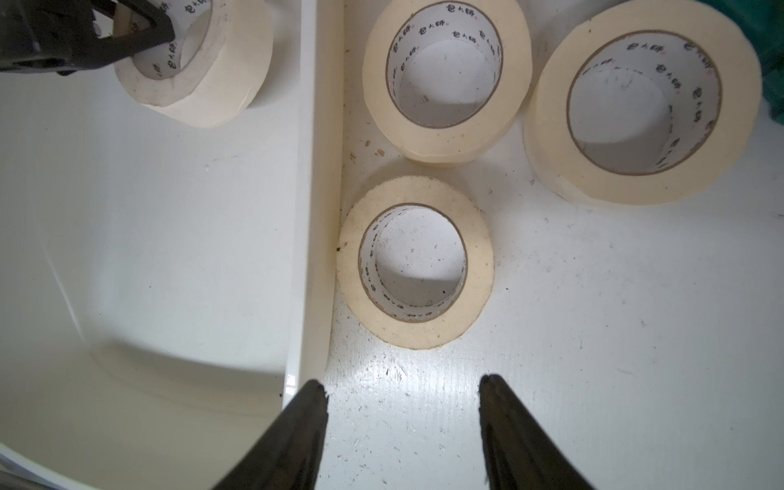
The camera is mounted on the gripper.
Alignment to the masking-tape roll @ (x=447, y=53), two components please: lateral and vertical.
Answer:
right: 3.6 cm; up: 11.5 cm
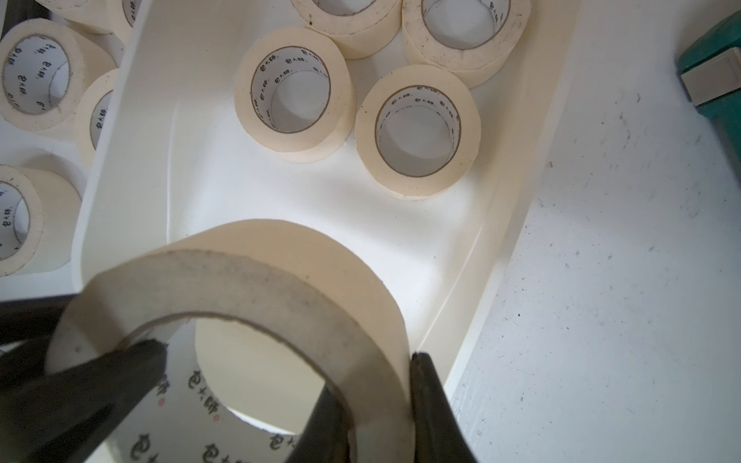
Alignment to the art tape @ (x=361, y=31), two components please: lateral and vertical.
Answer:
left: 1.9 cm; up: 13.4 cm
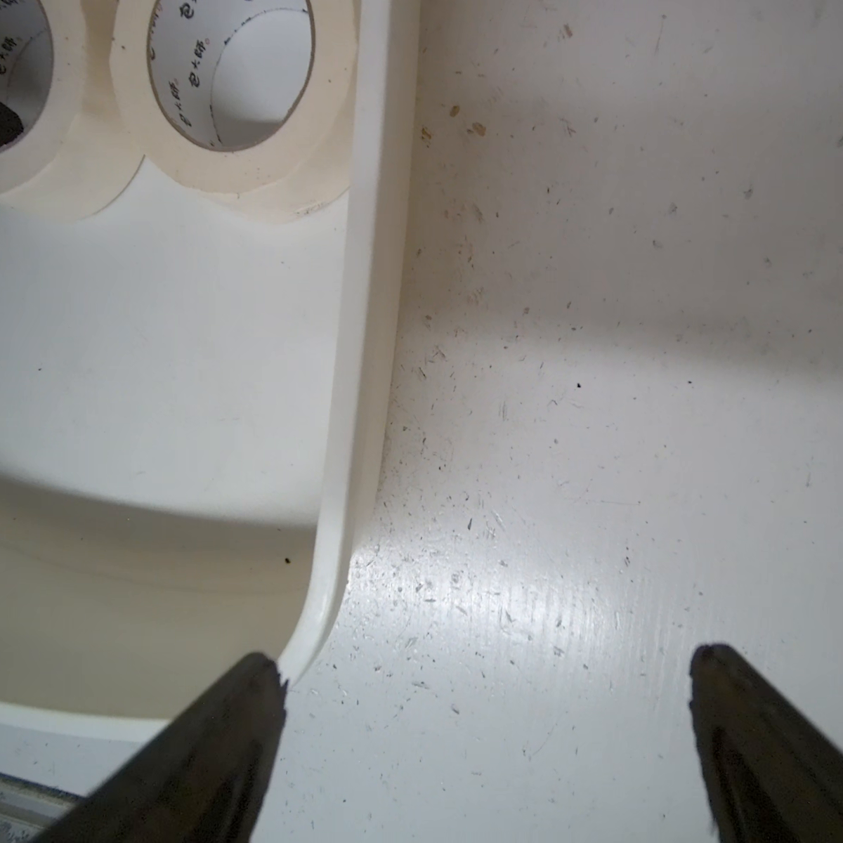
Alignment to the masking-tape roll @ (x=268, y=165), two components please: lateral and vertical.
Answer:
left: 9.4 cm; up: 8.7 cm
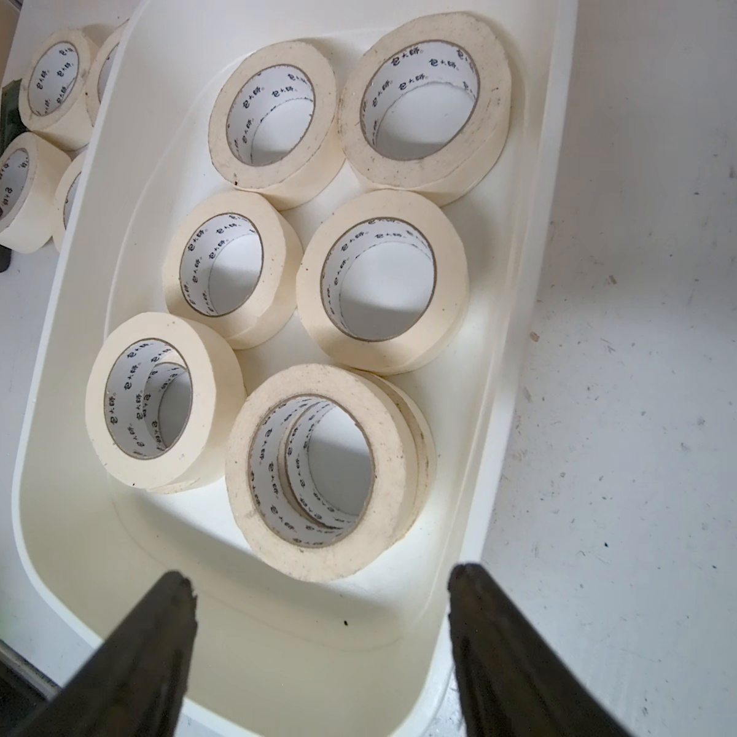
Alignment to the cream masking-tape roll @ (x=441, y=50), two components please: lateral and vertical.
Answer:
right: 8.3 cm; up: 14.0 cm
